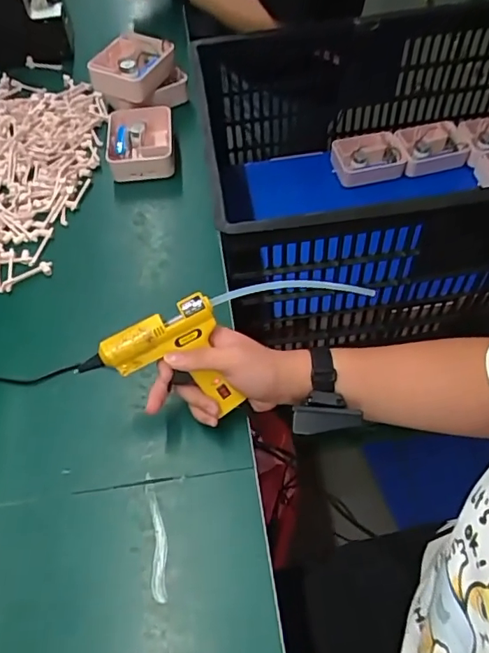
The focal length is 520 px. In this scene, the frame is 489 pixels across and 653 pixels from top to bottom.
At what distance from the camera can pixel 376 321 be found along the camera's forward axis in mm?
863

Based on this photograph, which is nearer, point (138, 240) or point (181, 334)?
point (181, 334)

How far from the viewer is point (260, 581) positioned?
1.596 ft

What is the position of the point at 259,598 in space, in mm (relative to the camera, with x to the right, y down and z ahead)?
(14, 251, 478)

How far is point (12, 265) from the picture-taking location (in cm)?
70.4

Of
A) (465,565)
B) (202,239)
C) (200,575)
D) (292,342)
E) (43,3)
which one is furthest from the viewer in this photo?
(43,3)

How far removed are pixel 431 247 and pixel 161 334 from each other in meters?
0.406

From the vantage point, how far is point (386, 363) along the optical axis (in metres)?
0.534

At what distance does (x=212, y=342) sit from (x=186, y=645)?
27.3 centimetres

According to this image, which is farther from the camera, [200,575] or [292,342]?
[292,342]

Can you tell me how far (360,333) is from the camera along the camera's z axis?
0.881m

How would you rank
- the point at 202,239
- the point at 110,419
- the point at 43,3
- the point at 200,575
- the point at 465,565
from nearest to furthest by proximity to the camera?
the point at 465,565 < the point at 200,575 < the point at 110,419 < the point at 202,239 < the point at 43,3

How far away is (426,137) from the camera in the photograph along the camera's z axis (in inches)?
40.55

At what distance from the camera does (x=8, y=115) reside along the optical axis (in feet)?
2.914

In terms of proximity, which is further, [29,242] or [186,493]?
[29,242]

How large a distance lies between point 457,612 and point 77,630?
0.355 m

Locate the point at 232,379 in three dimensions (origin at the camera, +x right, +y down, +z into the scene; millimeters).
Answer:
(-11, 52, 508)

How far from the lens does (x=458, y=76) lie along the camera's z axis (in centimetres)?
100.0

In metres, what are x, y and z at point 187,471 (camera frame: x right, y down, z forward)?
(-0.059, 0.151, 0.540)

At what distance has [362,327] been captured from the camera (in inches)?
34.20

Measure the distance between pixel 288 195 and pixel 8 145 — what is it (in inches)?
20.97

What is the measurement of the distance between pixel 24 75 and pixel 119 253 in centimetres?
49.4

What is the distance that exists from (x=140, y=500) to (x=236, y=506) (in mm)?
98
